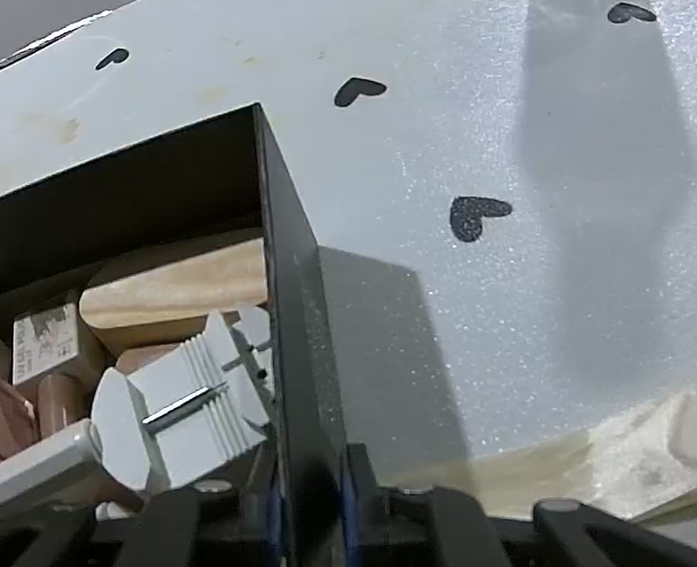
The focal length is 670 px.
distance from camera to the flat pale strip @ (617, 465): 0.167 metres.
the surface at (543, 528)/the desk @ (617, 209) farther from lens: The desk @ (617, 209).
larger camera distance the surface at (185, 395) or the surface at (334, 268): The surface at (334, 268).
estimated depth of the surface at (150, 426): 0.178 metres.
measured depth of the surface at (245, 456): 0.169 metres.
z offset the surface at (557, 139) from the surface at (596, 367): 0.072 metres.
